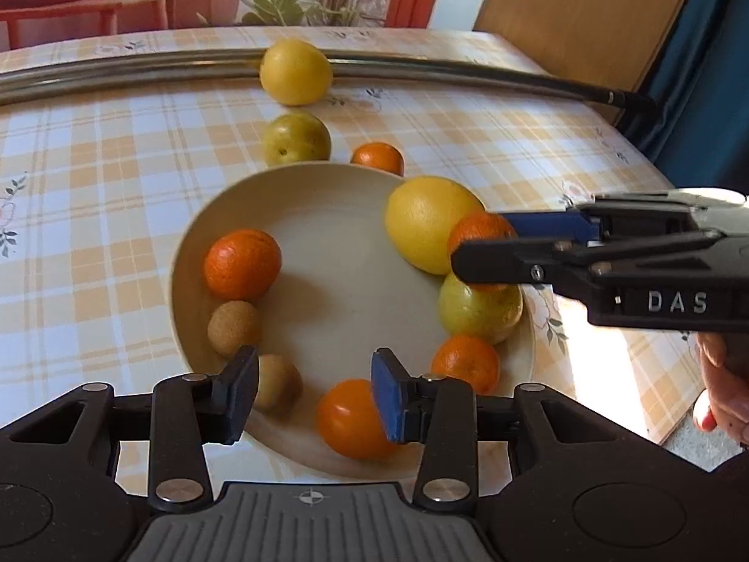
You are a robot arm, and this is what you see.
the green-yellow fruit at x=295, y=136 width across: 4 centimetres.
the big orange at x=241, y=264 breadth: 4 centimetres.
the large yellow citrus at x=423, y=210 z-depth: 24 centimetres.
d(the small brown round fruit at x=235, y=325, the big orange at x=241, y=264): 3 centimetres.
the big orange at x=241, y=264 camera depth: 21 centimetres.
